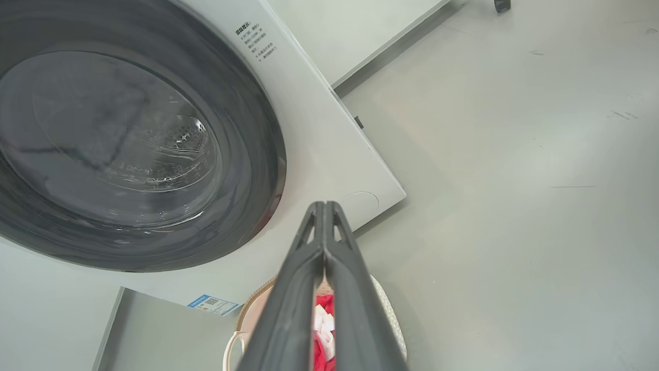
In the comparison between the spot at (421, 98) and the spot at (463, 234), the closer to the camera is the spot at (463, 234).
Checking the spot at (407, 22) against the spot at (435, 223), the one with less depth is the spot at (435, 223).
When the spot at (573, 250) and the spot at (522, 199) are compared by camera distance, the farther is the spot at (522, 199).
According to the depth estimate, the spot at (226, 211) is 0.477 metres from the camera.
